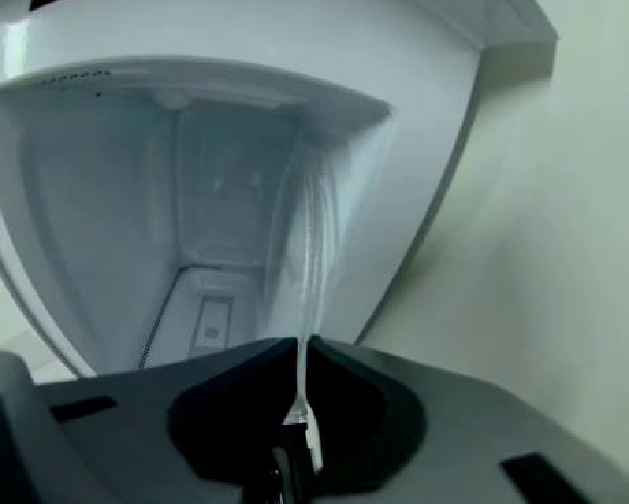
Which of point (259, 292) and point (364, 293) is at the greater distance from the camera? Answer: I'd go with point (259, 292).
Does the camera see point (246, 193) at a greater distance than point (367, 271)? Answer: yes
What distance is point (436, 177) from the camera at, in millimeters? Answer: Estimated at 76 millimeters.
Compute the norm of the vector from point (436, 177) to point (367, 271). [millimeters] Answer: I'd say 55 millimeters.
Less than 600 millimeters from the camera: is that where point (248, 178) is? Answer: yes
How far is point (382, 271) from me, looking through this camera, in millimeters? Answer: Somewhere near 102 millimeters.
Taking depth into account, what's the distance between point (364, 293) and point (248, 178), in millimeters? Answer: Close to 273 millimeters.
